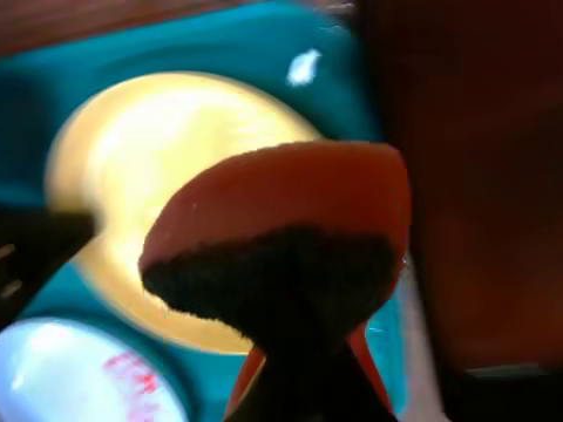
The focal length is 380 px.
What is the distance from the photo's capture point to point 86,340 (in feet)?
1.05

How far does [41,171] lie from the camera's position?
0.26 m

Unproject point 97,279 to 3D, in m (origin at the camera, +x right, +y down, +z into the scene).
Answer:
(-0.128, 0.048, 0.276)

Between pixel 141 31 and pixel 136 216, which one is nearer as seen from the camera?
pixel 141 31

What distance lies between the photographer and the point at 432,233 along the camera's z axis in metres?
0.21

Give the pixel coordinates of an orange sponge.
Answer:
(289, 201)

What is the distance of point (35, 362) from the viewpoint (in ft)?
1.17

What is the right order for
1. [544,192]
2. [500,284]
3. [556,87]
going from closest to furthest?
[556,87]
[544,192]
[500,284]

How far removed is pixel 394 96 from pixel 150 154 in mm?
143

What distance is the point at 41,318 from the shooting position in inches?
12.62

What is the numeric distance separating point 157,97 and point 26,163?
112mm

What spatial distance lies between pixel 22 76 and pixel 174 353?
0.722 feet

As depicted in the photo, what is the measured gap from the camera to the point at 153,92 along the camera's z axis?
0.693ft

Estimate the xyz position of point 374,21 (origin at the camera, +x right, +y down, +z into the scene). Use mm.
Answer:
(43, -87, 171)

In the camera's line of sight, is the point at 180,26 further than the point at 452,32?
Yes

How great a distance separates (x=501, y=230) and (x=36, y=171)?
0.949ft

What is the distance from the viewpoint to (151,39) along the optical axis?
19.9 cm

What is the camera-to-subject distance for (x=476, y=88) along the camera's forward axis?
17.3 centimetres
